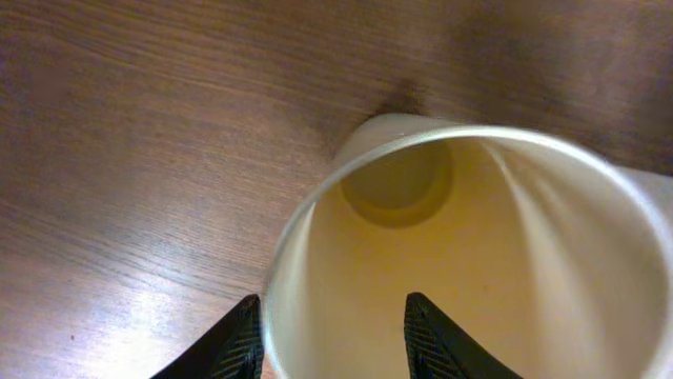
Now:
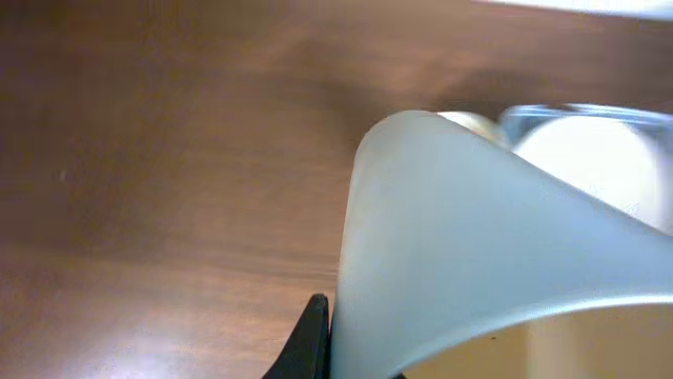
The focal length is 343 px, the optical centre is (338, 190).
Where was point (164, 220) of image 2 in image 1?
[118, 219]
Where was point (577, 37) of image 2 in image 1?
out of view
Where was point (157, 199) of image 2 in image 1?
[101, 184]
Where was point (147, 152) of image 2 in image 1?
[71, 98]
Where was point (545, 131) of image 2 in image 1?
out of view
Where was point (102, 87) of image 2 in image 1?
out of view
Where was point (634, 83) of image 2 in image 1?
out of view
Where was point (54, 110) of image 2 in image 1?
out of view
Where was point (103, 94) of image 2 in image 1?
out of view
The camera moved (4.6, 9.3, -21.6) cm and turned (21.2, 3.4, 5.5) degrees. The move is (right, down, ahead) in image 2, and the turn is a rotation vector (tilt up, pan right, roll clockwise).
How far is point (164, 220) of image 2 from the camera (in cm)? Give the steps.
In image 1: (118, 219)
Lens distortion: small
Without the rotation = (118, 219) rotated by (-21.2, -3.4, -5.5) degrees = (69, 389)
Shift in y = 389 − 220 = 169 px
Pixels from centre = 389 − 190 = 199 px
Depth = (focal length × move down − pixels from centre × move ahead) / shift = (343 × 9.3 − 199 × (-21.6)) / 169 = (3189.9 − (-4298.4)) / 169 = 7488.3 / 169 = 44.3 cm
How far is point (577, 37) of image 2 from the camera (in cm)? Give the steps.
In image 1: out of view, so can't triangulate
Depth ≈ 45.9 cm
